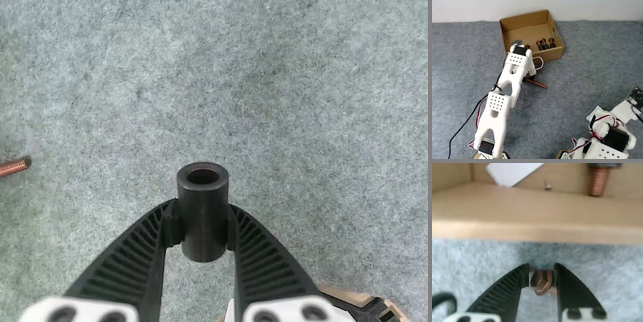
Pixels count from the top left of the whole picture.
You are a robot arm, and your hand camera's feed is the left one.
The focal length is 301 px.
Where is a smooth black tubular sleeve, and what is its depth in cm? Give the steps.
Location: (200, 228)
Endpoints: (201, 161), (205, 261)
Span in pixels = √((205 − 201)² + (261 − 161)²) = 100 px
True span ≈ 4.2 cm
Distance from the camera = focal length × true span / span in pixels = 301 × 4.2 / 100 = 12.6 cm
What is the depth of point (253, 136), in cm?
23.2
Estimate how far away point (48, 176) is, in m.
0.26
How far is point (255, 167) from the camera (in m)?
0.23
